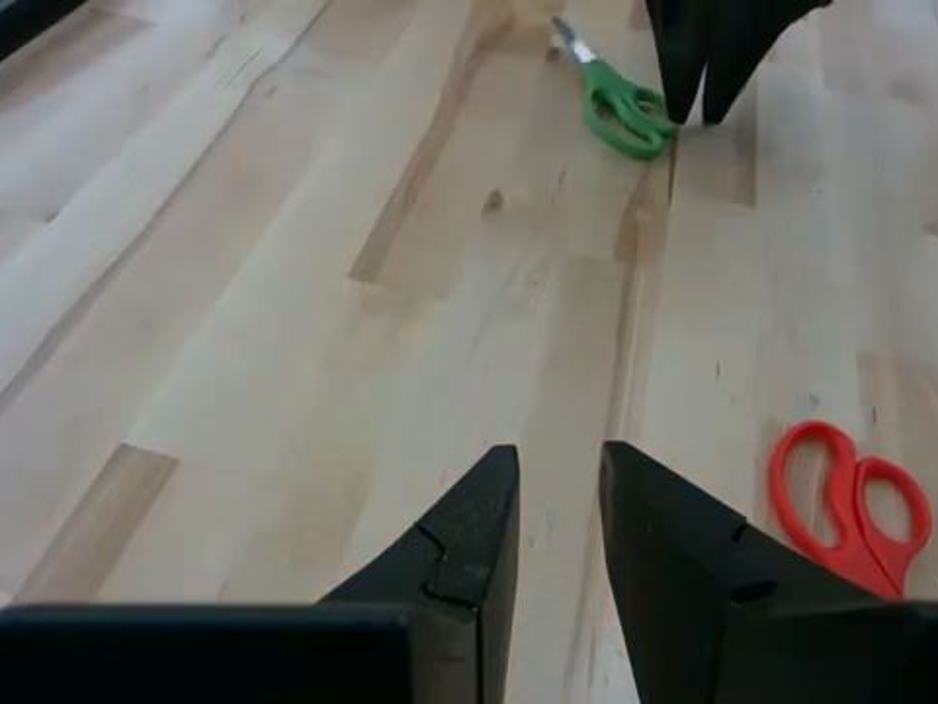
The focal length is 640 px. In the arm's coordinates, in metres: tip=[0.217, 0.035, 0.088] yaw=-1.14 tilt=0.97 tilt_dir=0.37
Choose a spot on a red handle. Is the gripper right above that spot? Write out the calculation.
Red handle: at (894, 550)
Where the gripper would land: (506, 622)
Error right in the image ~ 0.136 m
Error up in the image ~ 0.025 m
Image right, in the arm's axes = (cos(yaw), sin(yaw)) = (cos(-1.14), sin(-1.14)) = (0.418, -0.909)
Image up, in the arm's axes = (-sin(yaw), cos(yaw)) = (0.909, 0.418)
Move = error right * image right + error up * image up = 0.136 * (0.418, -0.909) + 0.025 * (0.909, 0.418) = (0.080, -0.113) m
Target = tip + move = (0.217, 0.035) + (0.080, -0.113) = (0.297, -0.078) m
Length of the move = sqrt(0.080**2 + (-0.113)**2) = 0.138 m
Lined up (within 0.02 m)? 0.138 >= 0.02, so no
